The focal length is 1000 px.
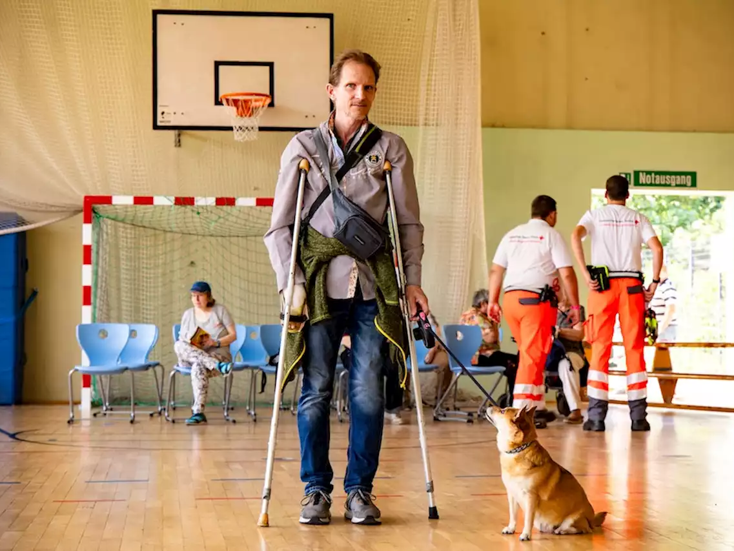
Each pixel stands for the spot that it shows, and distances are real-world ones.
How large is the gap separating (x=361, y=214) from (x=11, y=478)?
257 cm

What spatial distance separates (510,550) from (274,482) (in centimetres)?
182

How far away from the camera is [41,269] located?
411 inches

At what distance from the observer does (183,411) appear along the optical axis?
9.57 metres

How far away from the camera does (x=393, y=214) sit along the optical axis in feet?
12.3

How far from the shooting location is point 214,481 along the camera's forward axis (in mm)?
4953

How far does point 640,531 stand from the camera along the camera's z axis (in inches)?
142

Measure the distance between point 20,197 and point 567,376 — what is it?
5577 mm

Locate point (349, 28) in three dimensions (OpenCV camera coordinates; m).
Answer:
(-0.18, -2.59, 10.53)

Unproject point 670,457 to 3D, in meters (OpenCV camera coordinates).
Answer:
(1.76, 1.05, 5.79)

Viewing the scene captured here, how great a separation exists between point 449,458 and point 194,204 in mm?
4657

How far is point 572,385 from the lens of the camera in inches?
321

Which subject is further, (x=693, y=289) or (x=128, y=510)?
(x=693, y=289)

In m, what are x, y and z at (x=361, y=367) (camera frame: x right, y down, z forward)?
(-0.02, 0.34, 3.70)

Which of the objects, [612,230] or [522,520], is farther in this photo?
[612,230]

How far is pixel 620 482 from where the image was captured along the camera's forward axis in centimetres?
481

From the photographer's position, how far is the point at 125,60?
34.0ft

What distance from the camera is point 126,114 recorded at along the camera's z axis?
410 inches

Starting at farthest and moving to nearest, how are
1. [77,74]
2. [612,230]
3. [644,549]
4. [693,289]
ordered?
1. [693,289]
2. [77,74]
3. [612,230]
4. [644,549]

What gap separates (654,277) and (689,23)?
16.8 ft

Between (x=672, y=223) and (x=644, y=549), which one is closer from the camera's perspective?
(x=644, y=549)

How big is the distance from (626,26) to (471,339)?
467 cm

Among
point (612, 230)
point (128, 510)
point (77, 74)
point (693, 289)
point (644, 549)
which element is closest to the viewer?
point (644, 549)
